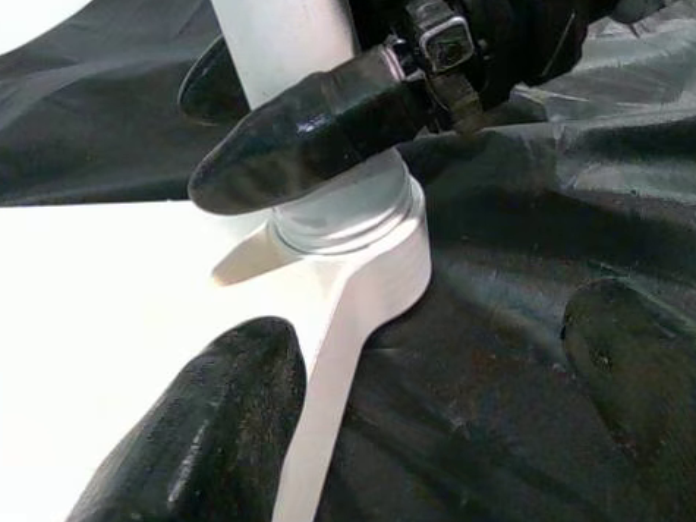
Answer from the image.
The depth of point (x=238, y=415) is 71 millimetres.
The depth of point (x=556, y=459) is 170 millimetres.
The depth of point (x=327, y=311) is 187 millimetres.
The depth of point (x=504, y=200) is 253 millimetres.
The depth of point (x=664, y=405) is 73 millimetres.
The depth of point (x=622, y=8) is 167 millimetres.
